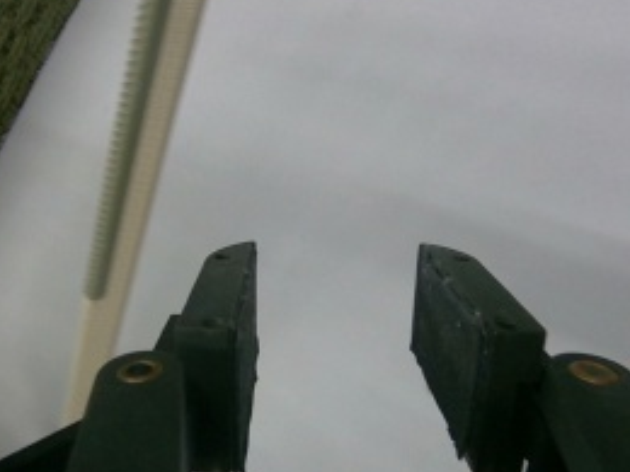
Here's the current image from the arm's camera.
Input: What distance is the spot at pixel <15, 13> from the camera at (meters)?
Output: Close to 0.312 m.
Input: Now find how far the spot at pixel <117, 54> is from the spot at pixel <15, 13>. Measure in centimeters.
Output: ~7.0 cm
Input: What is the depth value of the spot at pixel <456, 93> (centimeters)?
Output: About 21.5 cm from the camera.
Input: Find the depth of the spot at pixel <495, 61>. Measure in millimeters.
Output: Maybe 212 mm.
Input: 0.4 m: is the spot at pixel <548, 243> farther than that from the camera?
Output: No
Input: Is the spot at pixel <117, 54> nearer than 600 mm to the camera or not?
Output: Yes
